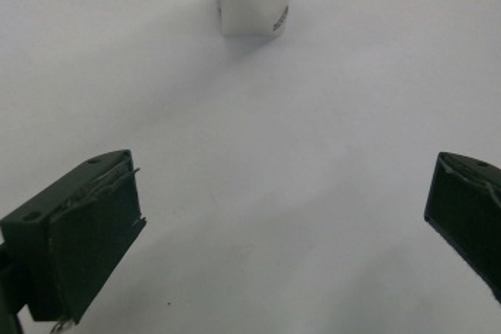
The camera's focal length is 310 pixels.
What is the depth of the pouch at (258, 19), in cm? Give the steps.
Real size ≈ 3.9 cm
Edge pixels: (220, 19), (285, 19)
Size in the image = 285 − 220 = 65 px
Distance = focal length × real size ÷ size in the image = 310 × 3.9 ÷ 65 = 18.6 cm
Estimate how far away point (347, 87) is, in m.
0.17
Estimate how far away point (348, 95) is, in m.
0.17
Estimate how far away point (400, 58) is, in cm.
19.0
